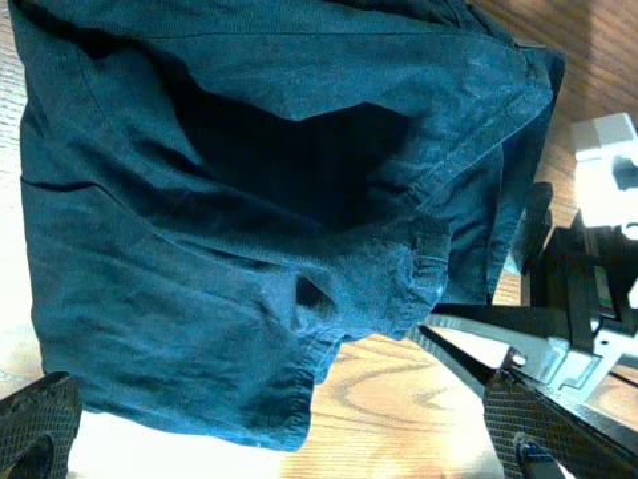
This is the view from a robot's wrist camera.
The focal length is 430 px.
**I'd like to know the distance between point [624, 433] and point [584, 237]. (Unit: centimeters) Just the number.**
20.8

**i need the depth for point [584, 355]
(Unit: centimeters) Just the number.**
19.1

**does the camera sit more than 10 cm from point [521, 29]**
Yes.

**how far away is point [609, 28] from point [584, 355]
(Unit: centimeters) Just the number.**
22.0

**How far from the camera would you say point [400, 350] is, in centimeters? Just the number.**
39.1

